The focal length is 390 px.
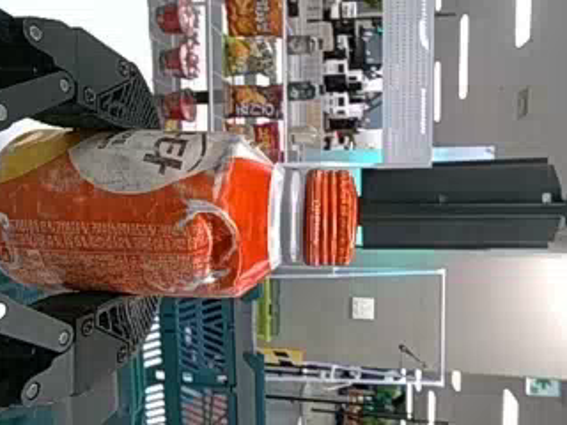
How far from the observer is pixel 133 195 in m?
0.125

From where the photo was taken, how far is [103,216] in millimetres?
126

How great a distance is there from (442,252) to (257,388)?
5.759 feet

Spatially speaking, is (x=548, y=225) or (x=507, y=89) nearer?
(x=548, y=225)

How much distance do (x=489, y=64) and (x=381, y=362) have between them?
3.741 meters

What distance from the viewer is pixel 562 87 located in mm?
2953

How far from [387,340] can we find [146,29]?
2013 millimetres

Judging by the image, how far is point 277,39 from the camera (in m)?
1.531

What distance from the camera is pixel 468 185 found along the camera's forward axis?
1.386 metres

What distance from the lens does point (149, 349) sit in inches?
23.04

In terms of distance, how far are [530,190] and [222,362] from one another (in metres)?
1.254

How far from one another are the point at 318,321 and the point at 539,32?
10.825ft

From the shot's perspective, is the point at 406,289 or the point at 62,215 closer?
the point at 62,215

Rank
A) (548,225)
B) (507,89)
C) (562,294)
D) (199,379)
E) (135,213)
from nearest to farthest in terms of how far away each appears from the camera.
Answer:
(135,213) < (199,379) < (548,225) < (562,294) < (507,89)

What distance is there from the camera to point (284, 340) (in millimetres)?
2337

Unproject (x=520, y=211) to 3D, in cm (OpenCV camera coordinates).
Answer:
(82.0, -0.3, 128.8)

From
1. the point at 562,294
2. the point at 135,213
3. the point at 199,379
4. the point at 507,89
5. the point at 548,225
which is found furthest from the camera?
the point at 507,89

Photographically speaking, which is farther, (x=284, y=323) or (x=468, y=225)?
(x=284, y=323)

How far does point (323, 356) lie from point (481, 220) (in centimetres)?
132.4

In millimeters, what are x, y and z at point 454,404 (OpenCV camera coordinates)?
(2314, 2602, 5065)

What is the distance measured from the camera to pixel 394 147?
152.3 cm

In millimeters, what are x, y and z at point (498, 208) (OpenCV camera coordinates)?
(751, -15, 1301)

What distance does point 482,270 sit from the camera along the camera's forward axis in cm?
202.0
